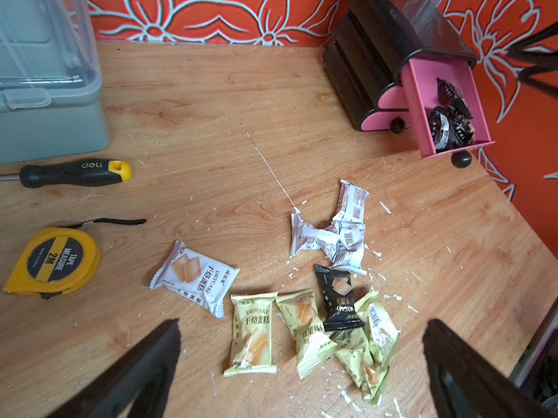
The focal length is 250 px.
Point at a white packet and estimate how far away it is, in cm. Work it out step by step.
Pixel: (190, 274)
Opposite edges: (163, 263), (227, 291)
Apparent span = √((227 - 163)² + (291 - 263)²) = 70 px
Actual span ≈ 7.5 cm
Distance = focal length · actual span / apparent span = 250 · 7.5 / 70 = 26.8 cm
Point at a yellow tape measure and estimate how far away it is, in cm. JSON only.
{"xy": [58, 262], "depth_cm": 23.8}
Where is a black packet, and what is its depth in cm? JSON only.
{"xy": [343, 319], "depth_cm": 30.5}
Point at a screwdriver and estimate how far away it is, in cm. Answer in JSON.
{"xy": [87, 172], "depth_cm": 28.0}
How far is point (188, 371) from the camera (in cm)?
24.9
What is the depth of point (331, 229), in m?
0.36
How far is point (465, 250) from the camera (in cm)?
46.7
